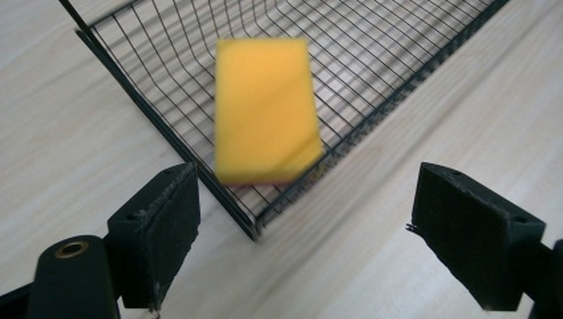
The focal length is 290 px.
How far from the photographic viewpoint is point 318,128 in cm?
19.1

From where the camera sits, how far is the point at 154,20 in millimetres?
260

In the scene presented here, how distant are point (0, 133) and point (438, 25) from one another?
0.380 metres

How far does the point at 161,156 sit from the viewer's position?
0.708 feet

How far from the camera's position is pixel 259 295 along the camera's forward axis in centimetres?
18.6

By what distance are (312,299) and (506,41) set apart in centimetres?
28.5

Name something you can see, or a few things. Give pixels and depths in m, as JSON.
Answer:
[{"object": "sponge", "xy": [266, 109], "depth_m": 0.194}]

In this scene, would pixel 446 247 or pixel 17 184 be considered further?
pixel 17 184

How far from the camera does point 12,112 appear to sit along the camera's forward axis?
22.5cm

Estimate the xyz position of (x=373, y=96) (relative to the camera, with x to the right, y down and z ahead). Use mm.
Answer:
(76, -53, 239)

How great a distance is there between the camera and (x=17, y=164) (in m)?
0.211

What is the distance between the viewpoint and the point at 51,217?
0.198 m

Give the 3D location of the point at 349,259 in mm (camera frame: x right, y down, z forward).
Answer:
(46, 68, 195)

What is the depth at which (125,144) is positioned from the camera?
0.218m

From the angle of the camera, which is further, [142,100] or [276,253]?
[142,100]

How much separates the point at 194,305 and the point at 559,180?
0.924 feet

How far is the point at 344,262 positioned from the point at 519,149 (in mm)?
169

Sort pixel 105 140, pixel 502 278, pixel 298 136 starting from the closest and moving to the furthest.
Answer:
pixel 502 278 → pixel 298 136 → pixel 105 140
